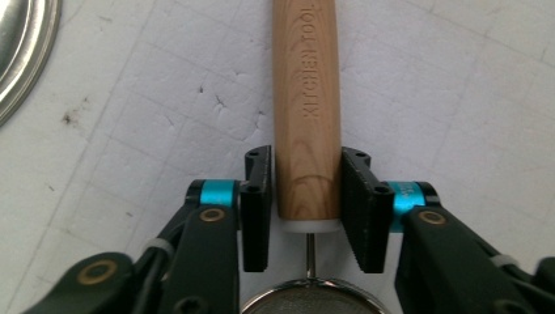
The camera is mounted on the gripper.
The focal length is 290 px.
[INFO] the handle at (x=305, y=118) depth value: 85 mm
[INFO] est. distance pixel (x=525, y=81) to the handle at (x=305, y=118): 97 mm
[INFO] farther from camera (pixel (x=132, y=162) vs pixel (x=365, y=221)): Pixel (x=132, y=162)
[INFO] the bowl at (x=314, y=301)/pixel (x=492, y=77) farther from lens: Pixel (x=492, y=77)
